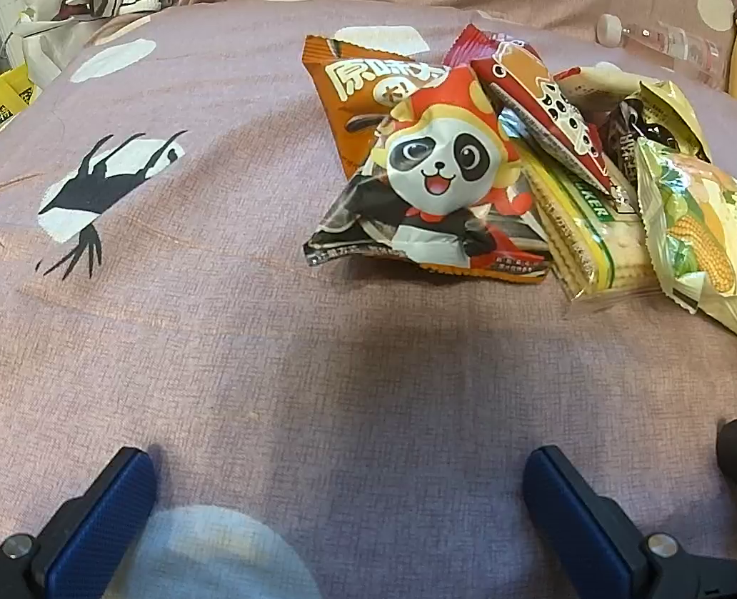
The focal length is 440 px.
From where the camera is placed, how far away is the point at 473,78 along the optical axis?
0.114 meters

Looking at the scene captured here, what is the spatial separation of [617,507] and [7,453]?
160 mm

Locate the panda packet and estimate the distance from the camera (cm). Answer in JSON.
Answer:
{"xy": [435, 197], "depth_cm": 11.6}

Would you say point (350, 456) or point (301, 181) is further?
point (301, 181)

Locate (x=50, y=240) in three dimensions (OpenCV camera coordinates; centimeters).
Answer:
(-12.4, -2.5, 13.8)

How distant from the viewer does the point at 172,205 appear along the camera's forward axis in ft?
0.486

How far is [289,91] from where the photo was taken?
20.9 cm

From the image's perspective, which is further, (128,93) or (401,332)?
(128,93)

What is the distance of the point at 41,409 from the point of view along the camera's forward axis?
100 mm

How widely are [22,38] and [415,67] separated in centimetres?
49.0

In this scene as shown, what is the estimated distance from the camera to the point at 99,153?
0.176m

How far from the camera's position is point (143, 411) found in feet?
0.343

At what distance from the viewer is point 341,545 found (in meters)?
0.089

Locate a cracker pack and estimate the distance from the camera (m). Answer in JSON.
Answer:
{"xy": [585, 226], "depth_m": 0.137}

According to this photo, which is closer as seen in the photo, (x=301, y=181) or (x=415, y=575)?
(x=415, y=575)

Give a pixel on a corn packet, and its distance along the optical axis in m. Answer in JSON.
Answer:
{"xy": [707, 240], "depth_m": 0.113}

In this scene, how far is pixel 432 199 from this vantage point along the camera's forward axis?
0.116 metres

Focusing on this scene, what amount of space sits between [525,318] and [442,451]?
5.2 centimetres

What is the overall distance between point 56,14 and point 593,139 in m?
0.524

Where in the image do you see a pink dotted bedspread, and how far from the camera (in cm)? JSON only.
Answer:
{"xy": [200, 347], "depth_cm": 11.8}

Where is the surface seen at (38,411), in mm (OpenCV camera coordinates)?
(-97, 32, 99)
